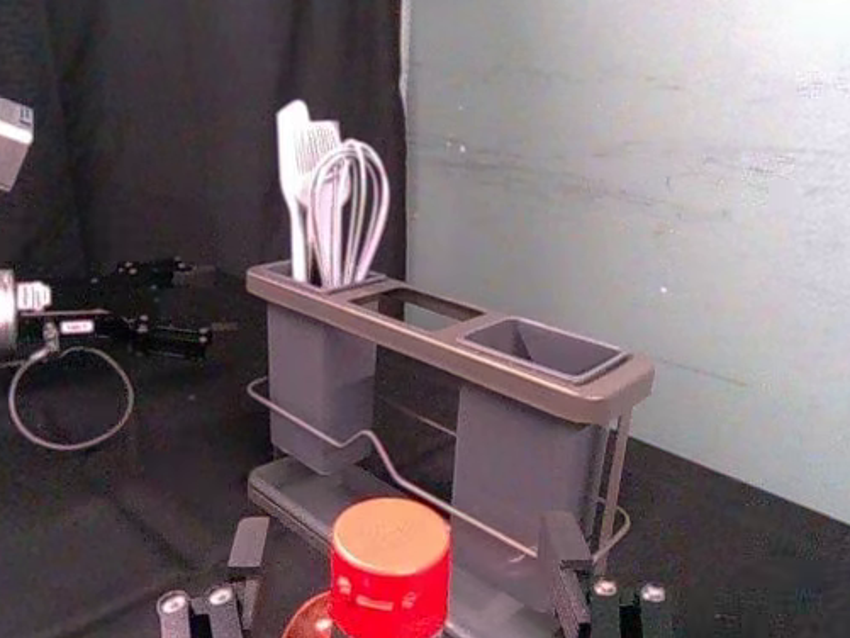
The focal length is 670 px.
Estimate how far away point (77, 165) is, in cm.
85.7
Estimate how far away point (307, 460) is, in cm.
41.4
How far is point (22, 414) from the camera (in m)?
0.55
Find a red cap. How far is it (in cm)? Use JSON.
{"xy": [389, 542], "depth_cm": 15.6}
